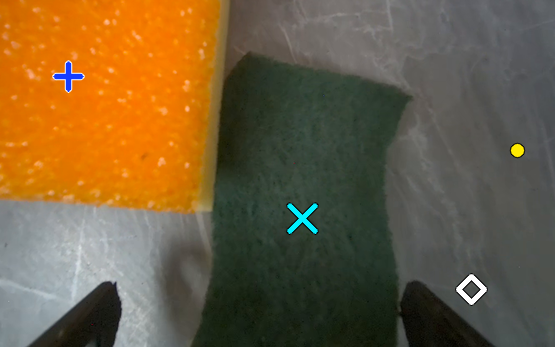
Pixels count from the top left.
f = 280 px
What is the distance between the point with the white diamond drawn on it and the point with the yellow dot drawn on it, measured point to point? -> About 0.062 metres
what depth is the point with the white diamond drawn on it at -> About 0.128 metres
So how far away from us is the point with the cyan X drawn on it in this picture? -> About 0.102 metres
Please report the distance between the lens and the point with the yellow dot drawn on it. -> About 0.133 metres
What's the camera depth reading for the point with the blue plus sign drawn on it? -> About 0.060 metres
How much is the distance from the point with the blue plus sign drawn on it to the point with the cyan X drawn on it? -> About 0.079 metres
